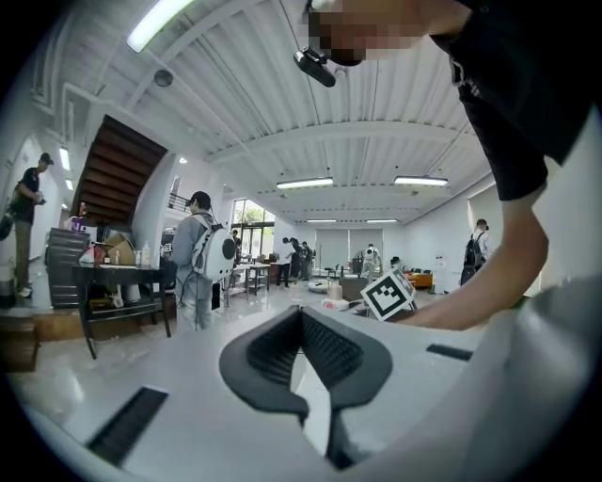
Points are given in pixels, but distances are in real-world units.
distance from the spot at pixel (363,187) to the spot at pixel (258,138) is roughly 2.96 meters
The camera sees the spot at pixel (320,142) at a depth of 2.28 meters.
Seen from the camera, the spot at pixel (328,239) lies at a depth of 4.50 meters.
